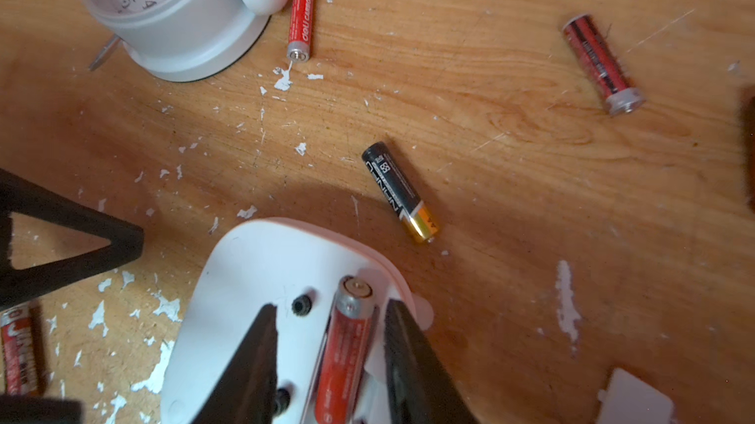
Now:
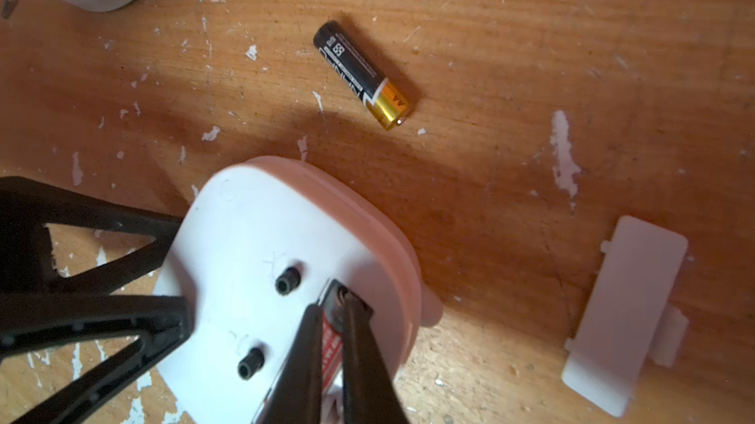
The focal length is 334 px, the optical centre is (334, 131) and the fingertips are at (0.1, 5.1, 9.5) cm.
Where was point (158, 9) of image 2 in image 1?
[222, 91]
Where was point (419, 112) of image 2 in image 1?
[444, 235]
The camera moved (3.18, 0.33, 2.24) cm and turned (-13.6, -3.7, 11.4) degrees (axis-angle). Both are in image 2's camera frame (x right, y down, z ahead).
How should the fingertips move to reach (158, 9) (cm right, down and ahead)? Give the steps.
Match in image 1: (222, 91)
Lens distortion: small
With the camera's turn undone = (222, 91) rotated by (13.6, 3.7, -11.4) degrees = (227, 31)
Shift in x = 227 − 158 = 69 px
Pixels from centre = 227 − 334 = -107 px
Depth = (focal length × move right − pixels from centre × move ahead) / shift = (334 × 3.18 − (-107) × 2.24) / 69 = (1062.12 − (-239.68)) / 69 = 1301.8 / 69 = 18.9 cm
Right of the camera ≈ -10.0 cm
Down from the camera ≈ -6.4 cm
Offset = (right, down, depth) − fingertips = (-10.0, -6.4, 18.9) − (0.1, 5.1, 9.5) = (-10.1, -11.5, 9.4) cm
Between the fingers? no
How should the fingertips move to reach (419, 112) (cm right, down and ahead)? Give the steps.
Match in image 1: (444, 235)
Lens distortion: small
With the camera's turn undone = (444, 235) rotated by (13.6, 3.7, -11.4) degrees = (474, 129)
Shift in x = 474 − 419 = 55 px
Pixels from centre = 474 − 334 = 140 px
Depth = (focal length × move right − pixels from centre × move ahead) / shift = (334 × 3.18 − 140 × 2.24) / 55 = (1062.12 − 313.6) / 55 = 748.52 / 55 = 13.6 cm
Right of the camera = (x − centre x) × depth / focal length = (419 − 334) × 13.6 / 334 = 3.5 cm
Down from the camera = (y − centre y) × depth / focal length = (112 − 131) × 13.6 / 334 = -0.8 cm
Offset = (right, down, depth) − fingertips = (3.5, -0.8, 13.6) − (0.1, 5.1, 9.5) = (3.4, -5.9, 4.1) cm
Between the fingers? no
